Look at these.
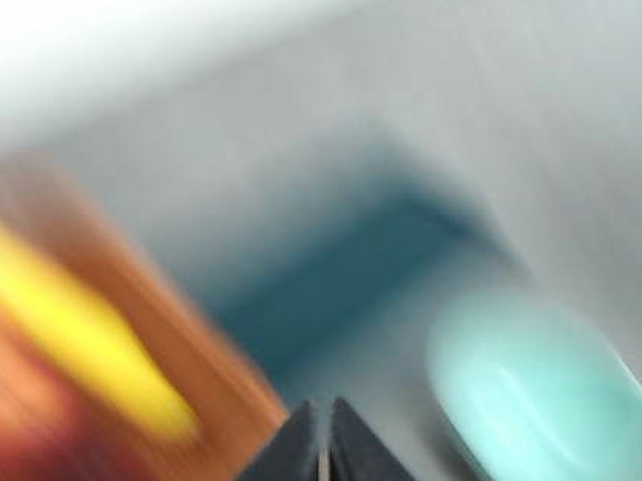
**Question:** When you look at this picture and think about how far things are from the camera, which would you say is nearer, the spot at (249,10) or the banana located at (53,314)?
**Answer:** banana located at (53,314)

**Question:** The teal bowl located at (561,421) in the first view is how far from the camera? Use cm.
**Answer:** 45.2

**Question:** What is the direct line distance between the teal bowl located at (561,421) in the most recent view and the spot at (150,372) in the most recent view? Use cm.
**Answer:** 26.8

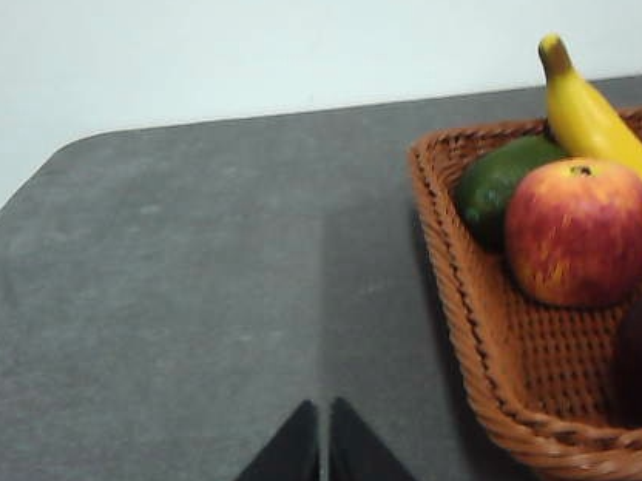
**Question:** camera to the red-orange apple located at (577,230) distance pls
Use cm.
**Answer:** 32.2

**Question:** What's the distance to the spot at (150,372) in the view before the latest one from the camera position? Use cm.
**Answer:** 45.4

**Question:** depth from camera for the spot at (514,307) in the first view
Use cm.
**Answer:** 53.2

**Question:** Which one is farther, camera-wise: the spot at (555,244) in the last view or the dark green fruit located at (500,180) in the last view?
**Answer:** dark green fruit located at (500,180) in the last view

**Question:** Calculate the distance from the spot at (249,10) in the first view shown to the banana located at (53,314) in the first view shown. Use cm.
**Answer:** 51.6

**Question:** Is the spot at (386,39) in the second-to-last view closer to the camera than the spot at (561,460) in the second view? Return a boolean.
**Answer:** False

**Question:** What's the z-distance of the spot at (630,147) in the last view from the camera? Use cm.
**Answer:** 39.8

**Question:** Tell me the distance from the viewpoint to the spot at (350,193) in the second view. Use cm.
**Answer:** 53.9

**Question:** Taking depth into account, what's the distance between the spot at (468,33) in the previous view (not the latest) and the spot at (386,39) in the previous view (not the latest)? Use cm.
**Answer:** 10.1

